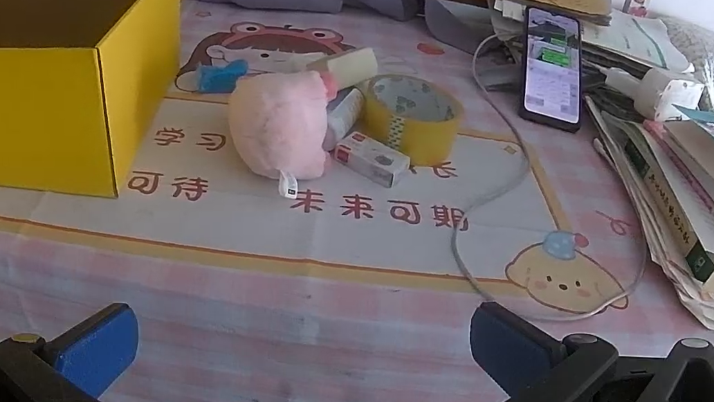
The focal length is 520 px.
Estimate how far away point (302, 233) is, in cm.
35.0
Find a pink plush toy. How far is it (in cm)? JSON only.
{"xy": [278, 129], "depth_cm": 35.1}
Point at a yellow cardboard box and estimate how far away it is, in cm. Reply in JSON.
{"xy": [8, 112], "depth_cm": 30.8}
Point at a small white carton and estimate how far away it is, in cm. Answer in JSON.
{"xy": [375, 160], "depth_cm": 40.1}
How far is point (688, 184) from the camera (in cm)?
37.9
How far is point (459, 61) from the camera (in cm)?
62.1
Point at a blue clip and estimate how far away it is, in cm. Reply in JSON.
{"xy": [219, 79], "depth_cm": 48.4}
